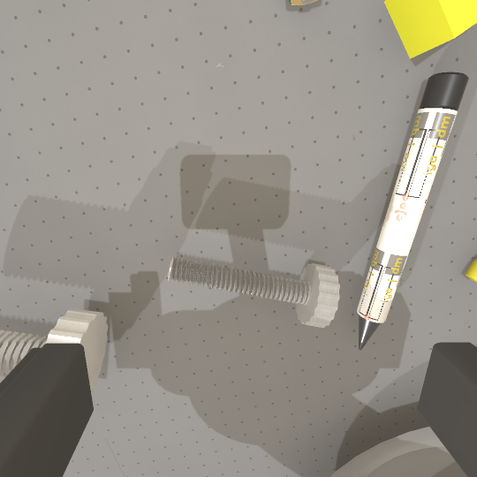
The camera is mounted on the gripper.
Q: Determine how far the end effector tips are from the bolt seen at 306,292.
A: The fingertips are 0.068 meters from the bolt seen at 306,292.
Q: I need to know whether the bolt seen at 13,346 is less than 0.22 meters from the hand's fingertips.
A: yes
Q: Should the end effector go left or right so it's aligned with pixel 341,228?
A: Right, no doubt.
